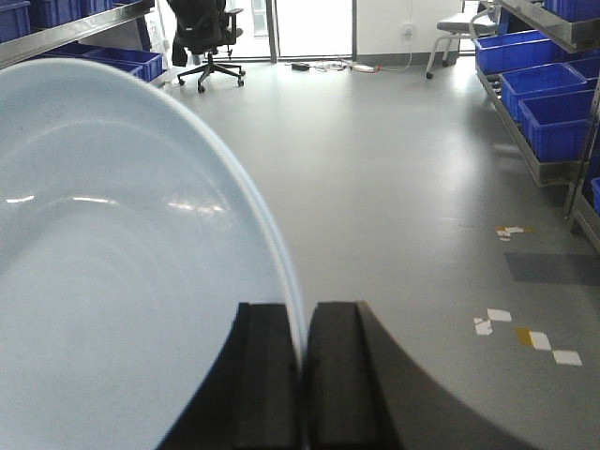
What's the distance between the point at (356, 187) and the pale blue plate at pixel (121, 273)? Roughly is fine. About 2.2 metres.
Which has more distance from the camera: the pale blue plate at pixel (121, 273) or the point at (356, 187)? That's the point at (356, 187).
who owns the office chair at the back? Can't tell who owns it from the photo.
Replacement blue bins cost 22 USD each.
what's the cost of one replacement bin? 22 USD
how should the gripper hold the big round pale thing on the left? Grip it gently by the rim and keep it steady so it doesn't slip.
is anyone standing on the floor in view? No, nobody in view.
